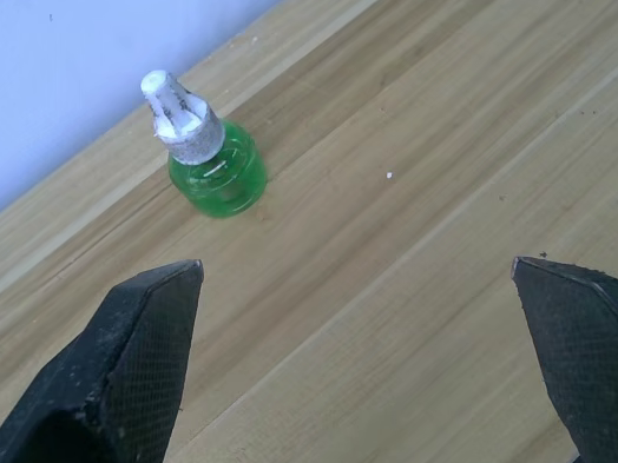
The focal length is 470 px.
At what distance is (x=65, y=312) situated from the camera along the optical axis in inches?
10.22

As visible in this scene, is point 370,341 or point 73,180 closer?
point 370,341

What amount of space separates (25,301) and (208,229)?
0.379 ft

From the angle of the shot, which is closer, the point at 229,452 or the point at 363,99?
the point at 229,452

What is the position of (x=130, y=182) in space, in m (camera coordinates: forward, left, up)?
(0.296, 0.113, 0.032)

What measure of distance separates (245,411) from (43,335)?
5.00 inches

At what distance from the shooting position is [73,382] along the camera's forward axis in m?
0.060

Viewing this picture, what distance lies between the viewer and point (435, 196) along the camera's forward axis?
0.787 ft

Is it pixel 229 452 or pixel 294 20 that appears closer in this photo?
pixel 229 452

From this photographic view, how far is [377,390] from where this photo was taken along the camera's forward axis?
206 mm

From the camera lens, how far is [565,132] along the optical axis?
0.787 feet

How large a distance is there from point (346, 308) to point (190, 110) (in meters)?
0.120

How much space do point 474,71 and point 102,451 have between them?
27.1 cm

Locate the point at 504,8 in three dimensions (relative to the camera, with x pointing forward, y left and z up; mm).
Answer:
(284, -120, 138)

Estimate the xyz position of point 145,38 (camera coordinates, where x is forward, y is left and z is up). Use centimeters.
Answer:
(35.0, 12.2, 14.5)

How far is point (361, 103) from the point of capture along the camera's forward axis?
0.278 m

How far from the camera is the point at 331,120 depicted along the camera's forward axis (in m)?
0.277

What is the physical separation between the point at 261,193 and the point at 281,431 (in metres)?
0.126

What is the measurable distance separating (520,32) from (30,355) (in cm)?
33.4

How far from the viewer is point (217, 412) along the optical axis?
0.708 ft

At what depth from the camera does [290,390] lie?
0.214m
